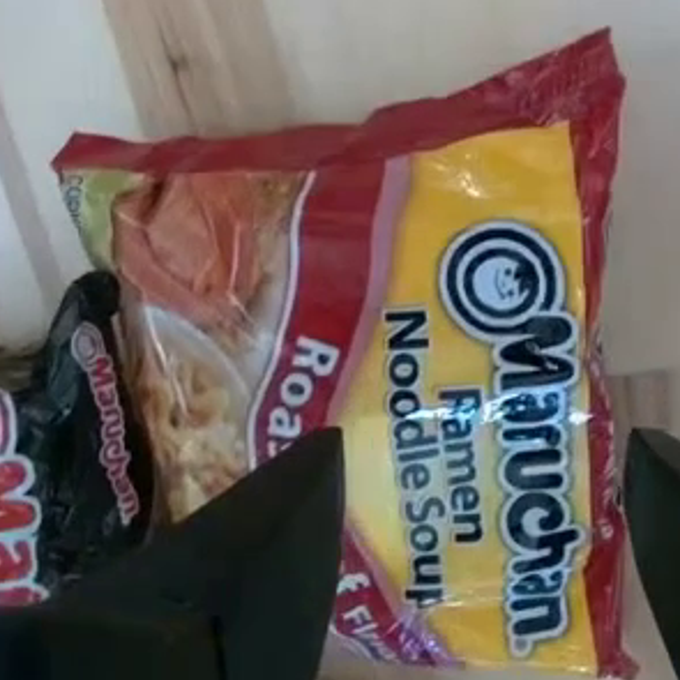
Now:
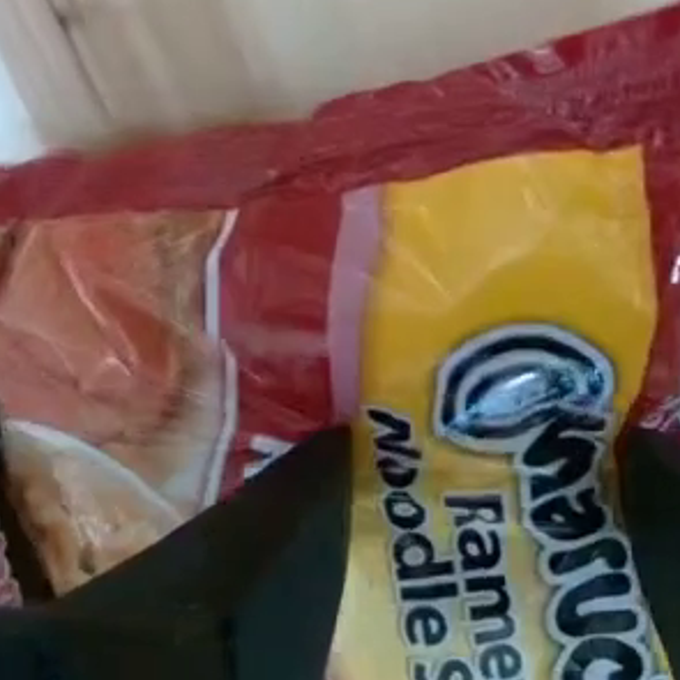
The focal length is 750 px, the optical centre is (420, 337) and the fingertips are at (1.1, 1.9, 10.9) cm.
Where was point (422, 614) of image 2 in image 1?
[413, 469]
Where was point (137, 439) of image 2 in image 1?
[227, 324]
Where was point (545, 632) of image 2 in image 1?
[496, 481]
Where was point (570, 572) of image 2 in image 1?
[517, 441]
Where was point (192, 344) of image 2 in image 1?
[276, 255]
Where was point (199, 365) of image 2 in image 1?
[276, 269]
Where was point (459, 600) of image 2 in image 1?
[440, 458]
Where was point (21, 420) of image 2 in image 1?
[150, 306]
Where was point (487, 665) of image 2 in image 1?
[455, 499]
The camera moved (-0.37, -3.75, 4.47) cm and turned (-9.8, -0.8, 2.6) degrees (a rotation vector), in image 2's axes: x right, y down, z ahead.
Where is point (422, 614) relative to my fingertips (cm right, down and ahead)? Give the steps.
Same point in image 1: (413, 469)
Lens distortion: small
Without the rotation = (413, 469) rotated by (9.8, 0.8, -2.6) degrees = (427, 339)
Shift in y = 339 − 614 = -275 px
Pixels from centre = 339 − 337 = 2 px
Depth = (focal length × move down − pixels from centre × move ahead) / shift = (750 × (-3.75) − 2 × 4.47) / (-275) = (-2812.5 − 8.94) / (-275) = -2821.44 / (-275) = 10.3 cm
Right of the camera = (x − centre x) × depth / focal length = (422 − 420) × 10.3 / 750 = 0.0 cm
Down from the camera = (y − centre y) × depth / focal length = (614 − 337) × 10.3 / 750 = 3.8 cm
Offset = (right, down, depth) − fingertips = (0.0, 3.8, 10.3) − (1.1, 1.9, 10.9) = (-1.1, 1.9, -0.6) cm
Is that point where the fingertips would close? maybe
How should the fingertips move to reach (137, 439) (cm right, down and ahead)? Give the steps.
Same point in image 1: (227, 324)
Lens distortion: small
Without the rotation = (227, 324) rotated by (9.8, 0.8, -2.6) degrees = (232, 203)
Shift in y = 203 − 439 = -236 px
Pixels from centre = 203 − 337 = -134 px
Depth = (focal length × move down − pixels from centre × move ahead) / shift = (750 × (-3.75) − (-134) × 4.47) / (-236) = (-2812.5 − (-598.98)) / (-236) = -2213.52 / (-236) = 9.4 cm
Right of the camera = (x − centre x) × depth / focal length = (137 − 420) × 9.4 / 750 = -3.5 cm
Down from the camera = (y − centre y) × depth / focal length = (439 − 337) × 9.4 / 750 = 1.3 cm
Offset = (right, down, depth) − fingertips = (-3.5, 1.3, 9.4) − (1.1, 1.9, 10.9) = (-4.6, -0.6, -1.5) cm
Is that point where the fingertips would close? maybe
